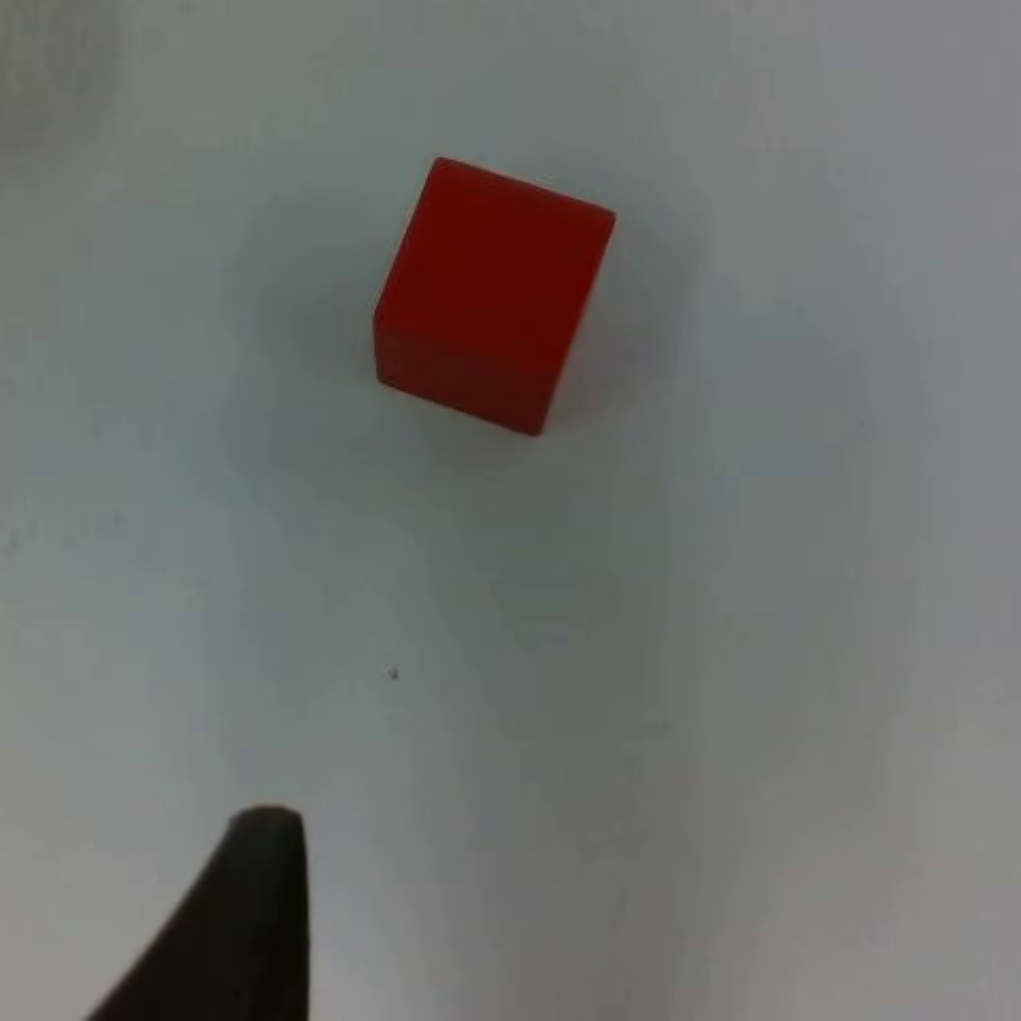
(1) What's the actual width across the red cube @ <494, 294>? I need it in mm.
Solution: Just about 49 millimeters.
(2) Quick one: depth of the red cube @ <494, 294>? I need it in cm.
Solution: The red cube @ <494, 294> sits about 32.8 centimeters away.
